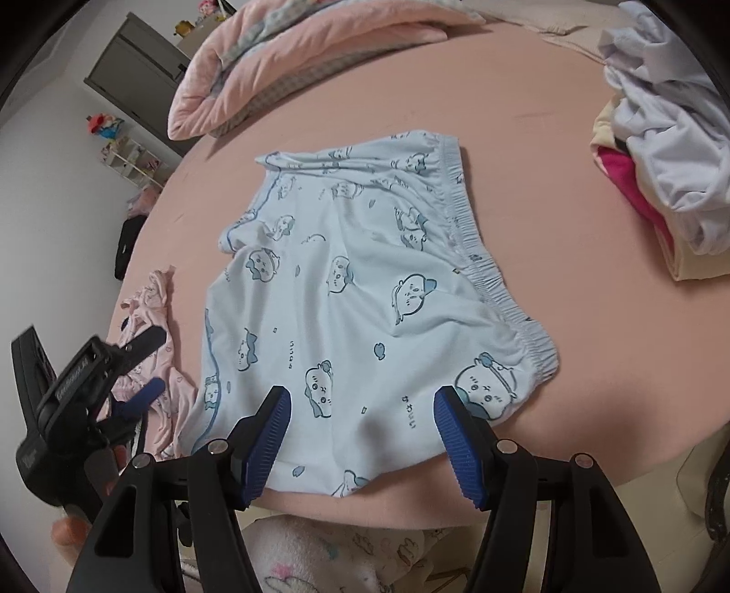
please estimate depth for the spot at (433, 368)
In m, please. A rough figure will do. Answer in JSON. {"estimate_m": 0.16}
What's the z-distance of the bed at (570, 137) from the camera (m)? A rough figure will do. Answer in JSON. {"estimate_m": 0.18}
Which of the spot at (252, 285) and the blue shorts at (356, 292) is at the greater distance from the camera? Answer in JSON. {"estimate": "spot at (252, 285)"}
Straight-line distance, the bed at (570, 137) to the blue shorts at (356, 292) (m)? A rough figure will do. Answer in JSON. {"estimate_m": 0.27}
